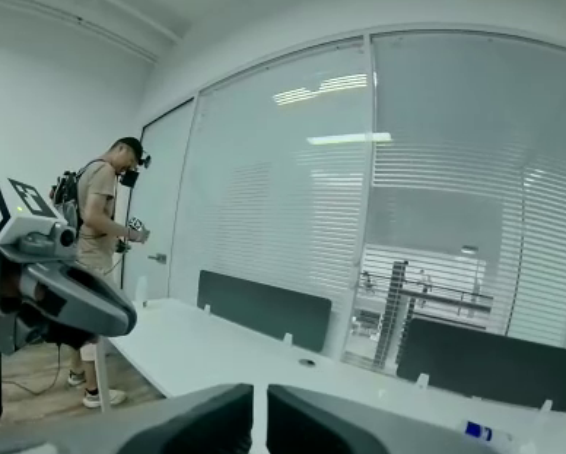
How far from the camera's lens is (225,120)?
1441 mm

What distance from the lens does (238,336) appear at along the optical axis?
2.885 feet

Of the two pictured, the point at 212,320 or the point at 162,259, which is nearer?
the point at 212,320

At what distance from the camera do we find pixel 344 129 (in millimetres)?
1000

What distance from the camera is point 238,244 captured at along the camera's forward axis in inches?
46.16

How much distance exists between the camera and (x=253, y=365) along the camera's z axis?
2.155 feet

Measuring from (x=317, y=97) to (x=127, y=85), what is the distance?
2632mm

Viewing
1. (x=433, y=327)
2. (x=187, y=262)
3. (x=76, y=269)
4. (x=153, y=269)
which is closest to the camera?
(x=76, y=269)

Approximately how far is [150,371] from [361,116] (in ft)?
4.21

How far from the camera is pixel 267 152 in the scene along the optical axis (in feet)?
3.92

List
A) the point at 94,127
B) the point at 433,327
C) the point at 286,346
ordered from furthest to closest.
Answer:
the point at 94,127 → the point at 286,346 → the point at 433,327

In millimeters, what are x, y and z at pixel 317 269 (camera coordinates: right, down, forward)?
(149, 177, 929)

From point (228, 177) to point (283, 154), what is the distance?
0.38 metres

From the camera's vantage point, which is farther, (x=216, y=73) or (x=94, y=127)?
(x=94, y=127)

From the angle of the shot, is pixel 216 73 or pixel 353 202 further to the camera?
pixel 216 73

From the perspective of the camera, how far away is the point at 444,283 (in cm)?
69.2

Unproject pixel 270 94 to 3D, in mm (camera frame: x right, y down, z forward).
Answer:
(-60, -805, 1284)

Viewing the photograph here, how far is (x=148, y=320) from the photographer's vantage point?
2.793 feet

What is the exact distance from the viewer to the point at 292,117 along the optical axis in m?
1.16

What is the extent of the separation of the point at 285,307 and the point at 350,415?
0.92 m

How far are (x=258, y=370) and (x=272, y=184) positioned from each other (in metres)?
0.86

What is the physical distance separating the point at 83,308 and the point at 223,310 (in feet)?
3.50

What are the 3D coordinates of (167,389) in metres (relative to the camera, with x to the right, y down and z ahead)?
(-0.310, 0.426, 0.437)
